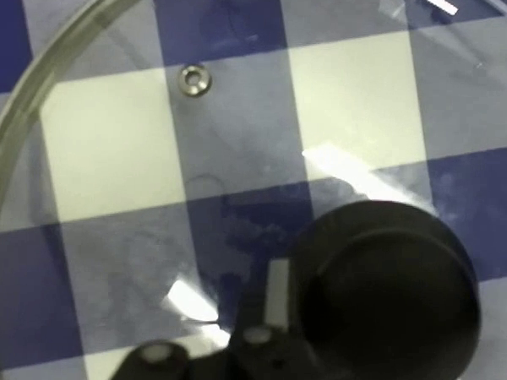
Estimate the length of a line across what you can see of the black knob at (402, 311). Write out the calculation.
Actual span ~ 5.6 cm
Edge pixels: (317, 220), (460, 374)
Apparent span = sqrt((460 - 317)**2 + (374 - 220)**2) = 210 px
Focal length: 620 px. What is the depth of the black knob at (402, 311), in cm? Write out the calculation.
Depth = focal length * actual span / apparent span = 620 * 5.6 / 210 = 16.5 cm
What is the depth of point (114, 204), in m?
0.201
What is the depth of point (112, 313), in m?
0.204
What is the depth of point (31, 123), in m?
0.196
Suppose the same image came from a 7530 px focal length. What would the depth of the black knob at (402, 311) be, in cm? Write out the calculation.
Depth = focal length * actual span / apparent span = 7530 * 5.6 / 210 = 200.8 cm
